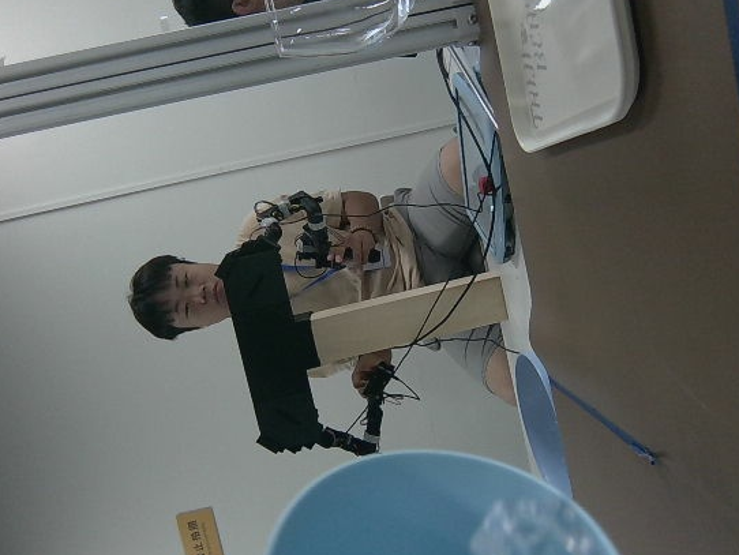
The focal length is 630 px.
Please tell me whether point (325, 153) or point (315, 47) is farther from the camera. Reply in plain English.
In terms of distance to the camera, between point (325, 153) and point (315, 47) the larger belongs to point (325, 153).
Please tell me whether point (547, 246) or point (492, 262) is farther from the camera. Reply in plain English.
In terms of distance to the camera, between point (547, 246) and point (492, 262) the larger belongs to point (492, 262).
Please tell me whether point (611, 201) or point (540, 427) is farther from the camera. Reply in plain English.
In terms of distance to the camera, between point (611, 201) and point (540, 427) the larger belongs to point (540, 427).
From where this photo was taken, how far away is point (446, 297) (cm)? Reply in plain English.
The camera depth at point (446, 297) is 126.6 cm.
